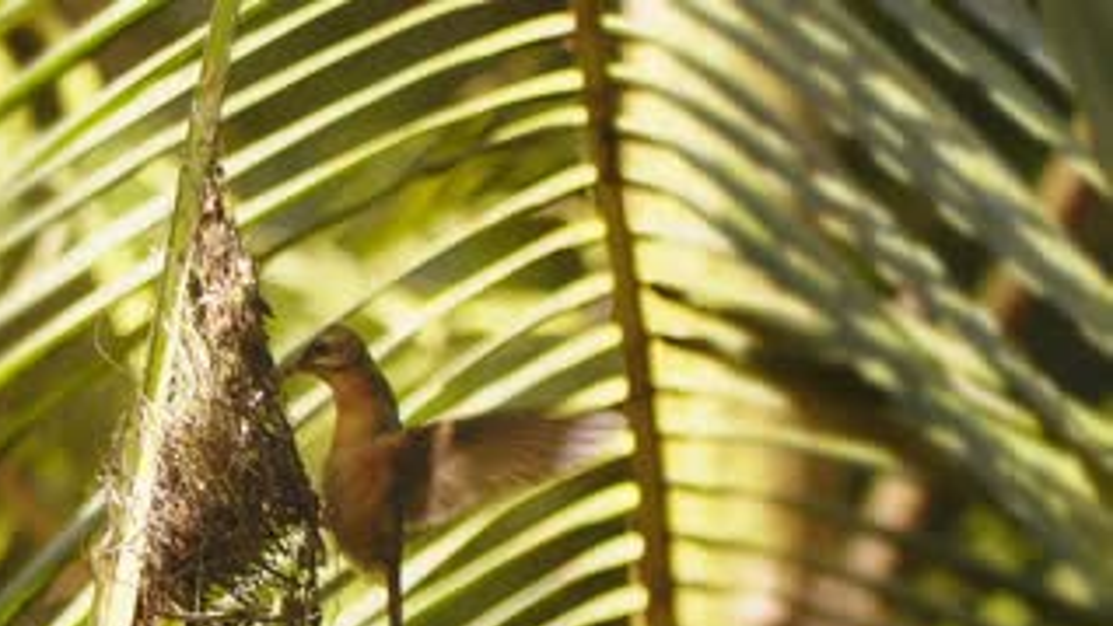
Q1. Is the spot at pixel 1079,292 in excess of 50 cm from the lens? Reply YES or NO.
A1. YES

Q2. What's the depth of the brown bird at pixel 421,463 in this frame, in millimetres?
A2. 1005

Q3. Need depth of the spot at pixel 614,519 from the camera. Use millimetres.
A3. 1181

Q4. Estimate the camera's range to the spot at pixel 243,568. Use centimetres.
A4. 92.7

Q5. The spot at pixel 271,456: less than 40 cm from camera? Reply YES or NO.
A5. NO

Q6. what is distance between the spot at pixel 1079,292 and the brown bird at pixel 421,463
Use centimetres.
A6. 17.5

